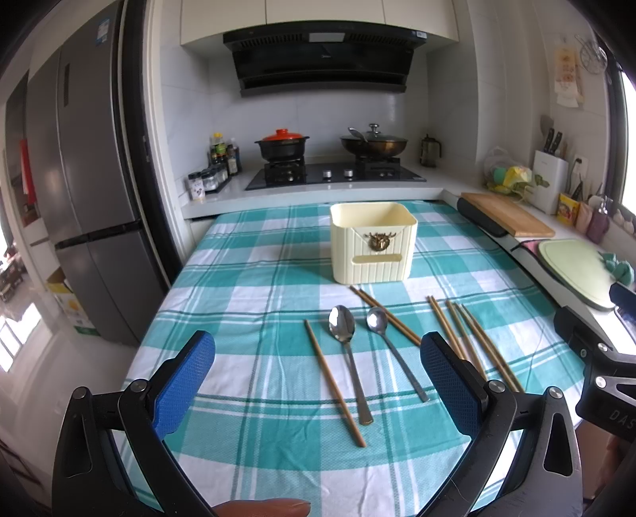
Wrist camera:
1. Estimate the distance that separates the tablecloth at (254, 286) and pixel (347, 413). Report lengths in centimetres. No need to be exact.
32 cm.
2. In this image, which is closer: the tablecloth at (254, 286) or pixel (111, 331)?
The tablecloth at (254, 286).
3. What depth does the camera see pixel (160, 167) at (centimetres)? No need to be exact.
68 cm.
